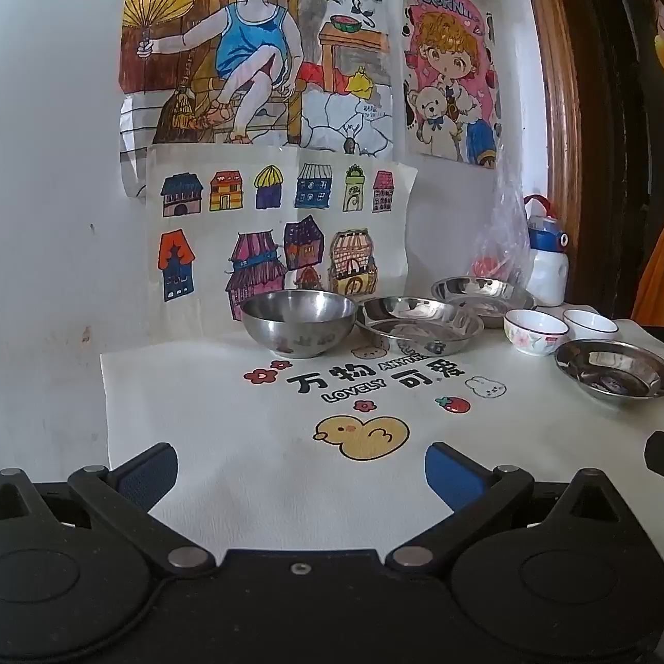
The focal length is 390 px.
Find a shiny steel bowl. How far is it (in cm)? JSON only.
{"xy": [312, 330], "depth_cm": 37.6}
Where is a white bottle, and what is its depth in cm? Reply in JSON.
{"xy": [549, 277], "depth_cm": 55.0}
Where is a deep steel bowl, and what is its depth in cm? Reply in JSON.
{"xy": [435, 325], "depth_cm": 45.9}
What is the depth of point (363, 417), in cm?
30.5
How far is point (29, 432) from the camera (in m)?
0.396
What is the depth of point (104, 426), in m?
0.445
